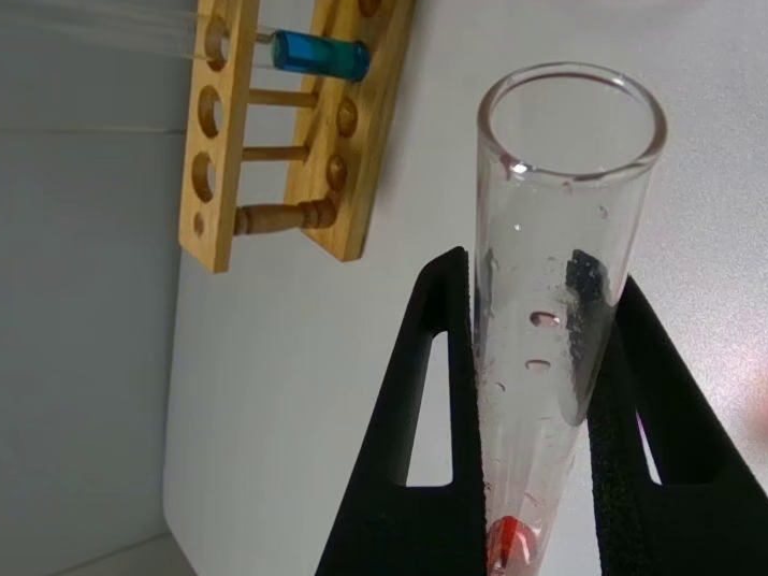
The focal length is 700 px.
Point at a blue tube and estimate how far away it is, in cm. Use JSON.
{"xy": [307, 55], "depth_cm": 31.2}
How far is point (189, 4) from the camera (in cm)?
47.7
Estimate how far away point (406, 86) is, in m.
0.34
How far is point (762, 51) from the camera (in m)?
0.22
